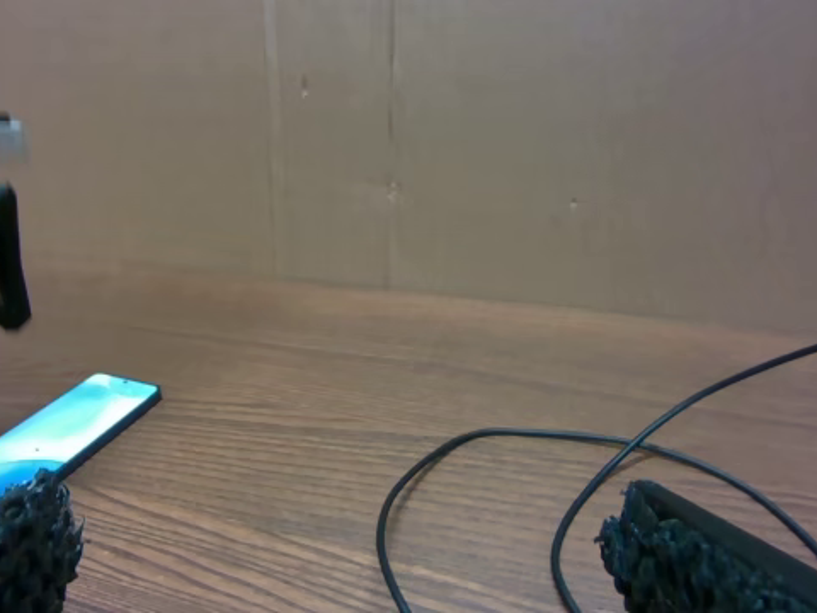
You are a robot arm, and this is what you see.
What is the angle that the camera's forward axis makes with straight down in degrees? 65
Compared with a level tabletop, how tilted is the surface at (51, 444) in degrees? 1
